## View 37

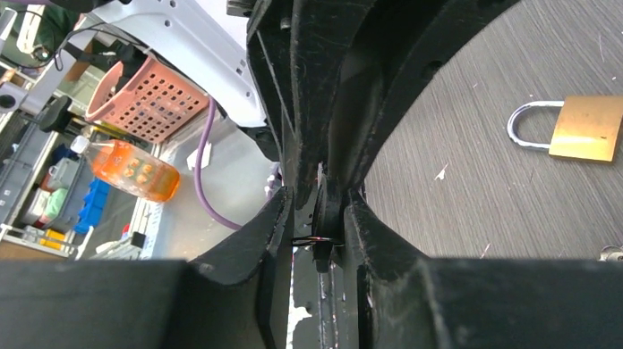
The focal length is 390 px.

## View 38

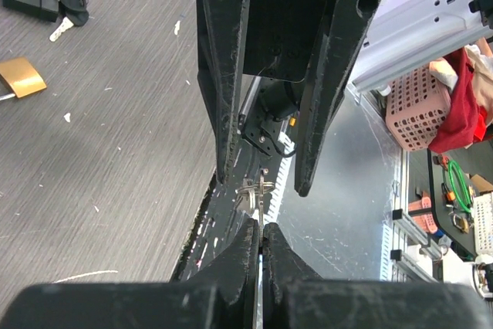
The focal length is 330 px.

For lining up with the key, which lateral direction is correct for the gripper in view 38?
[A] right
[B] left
B
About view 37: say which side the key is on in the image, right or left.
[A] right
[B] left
A
